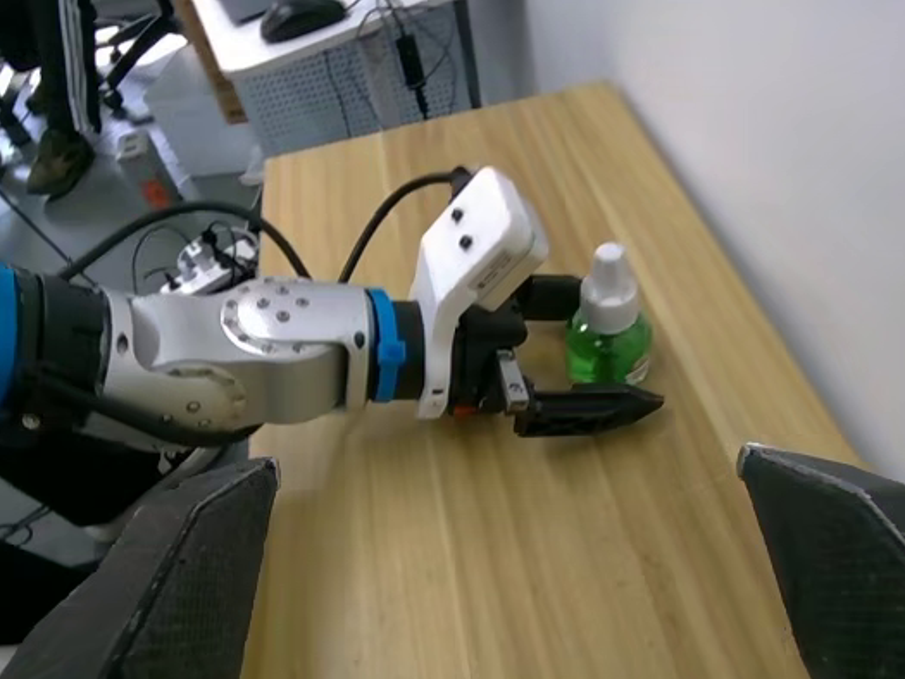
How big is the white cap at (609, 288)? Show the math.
Physical size ≈ 4.2 cm
Opposite edges: (609, 243), (609, 333)
Apparent size = 333 − 243 = 90 px
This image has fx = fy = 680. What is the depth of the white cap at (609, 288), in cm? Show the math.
Distance from the camera = focal length × physical size / apparent size = 680 × 4.2 / 90 = 31.7 cm
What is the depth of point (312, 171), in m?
0.512
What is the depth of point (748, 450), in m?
0.102
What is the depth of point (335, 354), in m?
0.288
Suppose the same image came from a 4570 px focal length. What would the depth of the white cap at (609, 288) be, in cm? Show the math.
Distance from the camera = focal length × physical size / apparent size = 4570 × 4.2 / 90 = 213.3 cm
